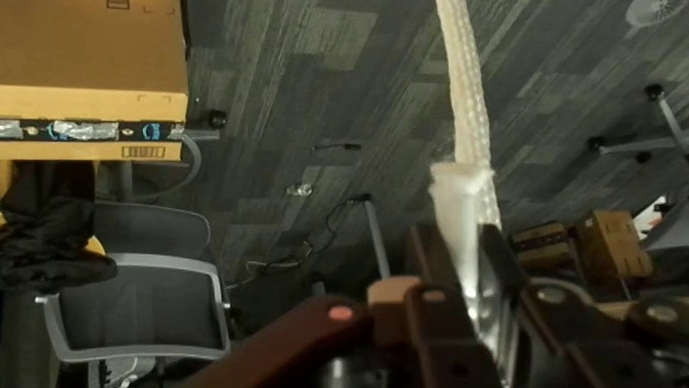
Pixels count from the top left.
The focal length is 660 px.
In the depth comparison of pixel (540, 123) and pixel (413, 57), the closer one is pixel (413, 57).
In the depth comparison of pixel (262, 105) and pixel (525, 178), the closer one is pixel (262, 105).
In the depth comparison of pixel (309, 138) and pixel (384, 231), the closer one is pixel (309, 138).
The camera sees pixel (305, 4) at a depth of 2.07 m.
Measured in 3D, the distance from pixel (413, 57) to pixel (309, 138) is 0.57 m.
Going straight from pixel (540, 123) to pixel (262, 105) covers 1.28 m.
